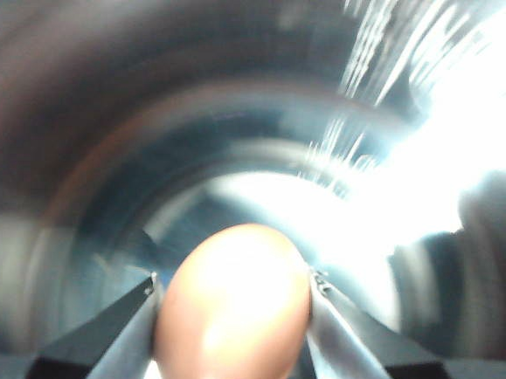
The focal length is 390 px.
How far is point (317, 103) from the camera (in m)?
0.168
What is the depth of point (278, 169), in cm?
19.6
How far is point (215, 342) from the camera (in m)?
0.101
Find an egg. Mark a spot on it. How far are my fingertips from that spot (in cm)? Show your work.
Where the fingertips would meet: pixel (233, 284), depth ≈ 13.4 cm
Egg: pixel (231, 327), depth ≈ 10.3 cm
Ahead = object depth − fingertip depth = 10.3 − 13.4 = -3.1 cm
Right of the fingertips ≈ 0.0 cm
Down from the fingertips ≈ 0.5 cm
Distance = √(ahead² + right² + down²) = √((-3.1)² + 0.0² + 0.5²) = 3.1 cm
